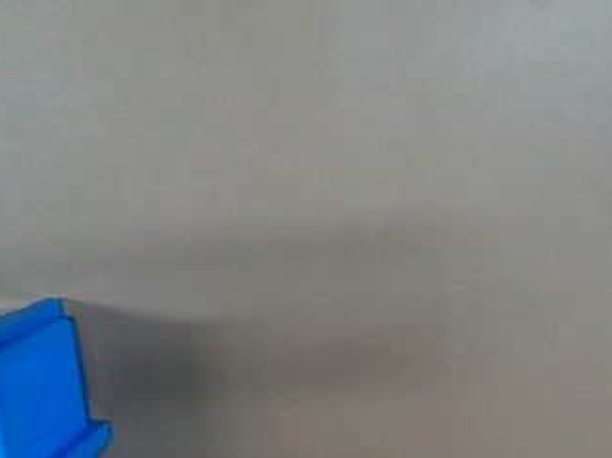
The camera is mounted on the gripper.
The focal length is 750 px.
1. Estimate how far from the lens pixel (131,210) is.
The camera is 65.3 centimeters from pixel (131,210).
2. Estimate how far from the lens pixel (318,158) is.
The camera is 61.0 centimeters from pixel (318,158).
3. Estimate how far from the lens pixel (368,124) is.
The camera is 59.7 centimeters from pixel (368,124).
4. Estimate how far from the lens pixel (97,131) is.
The camera is 64.8 centimeters from pixel (97,131).
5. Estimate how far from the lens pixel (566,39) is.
The camera is 55.3 centimeters from pixel (566,39).
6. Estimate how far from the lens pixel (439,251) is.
The camera is 60.0 centimeters from pixel (439,251).
